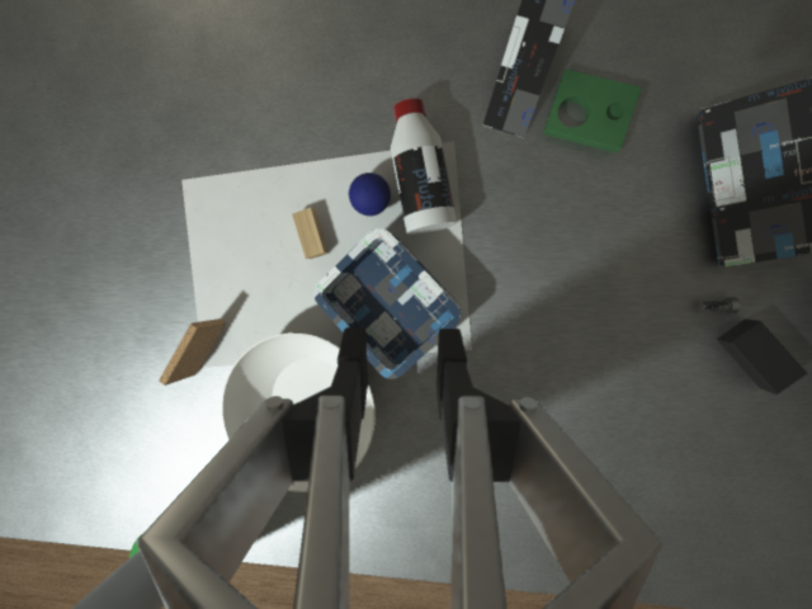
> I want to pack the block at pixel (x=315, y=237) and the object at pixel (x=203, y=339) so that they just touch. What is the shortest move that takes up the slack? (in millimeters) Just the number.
125
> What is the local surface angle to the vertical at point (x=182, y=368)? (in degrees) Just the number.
1
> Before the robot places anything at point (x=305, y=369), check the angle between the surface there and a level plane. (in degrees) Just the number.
0
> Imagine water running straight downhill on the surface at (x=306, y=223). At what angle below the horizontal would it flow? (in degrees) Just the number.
1
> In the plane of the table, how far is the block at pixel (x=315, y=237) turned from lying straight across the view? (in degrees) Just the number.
73
